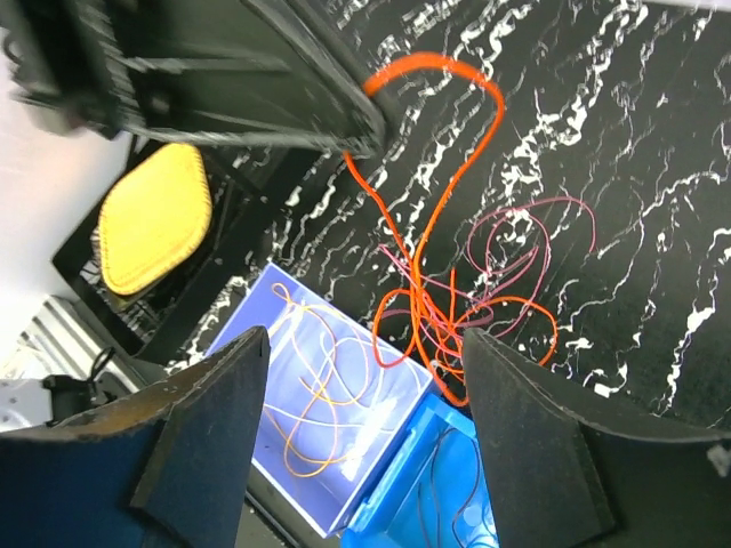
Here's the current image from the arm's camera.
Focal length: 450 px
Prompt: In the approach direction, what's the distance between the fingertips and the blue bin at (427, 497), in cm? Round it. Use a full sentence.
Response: The gripper's remaining advance to be level with the blue bin at (427, 497) is 3 cm.

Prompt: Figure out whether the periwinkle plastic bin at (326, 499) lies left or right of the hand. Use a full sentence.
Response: To grasp the periwinkle plastic bin at (326, 499), the jaws have to slide left.

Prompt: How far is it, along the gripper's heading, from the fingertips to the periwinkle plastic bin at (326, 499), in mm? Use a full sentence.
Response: Measured along the approach axis, the fingertips are short of the periwinkle plastic bin at (326, 499) by 34 mm.

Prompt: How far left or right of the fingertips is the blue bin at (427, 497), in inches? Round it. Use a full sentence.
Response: The side offset from the fingertips to the blue bin at (427, 497) works out to 2 in right.

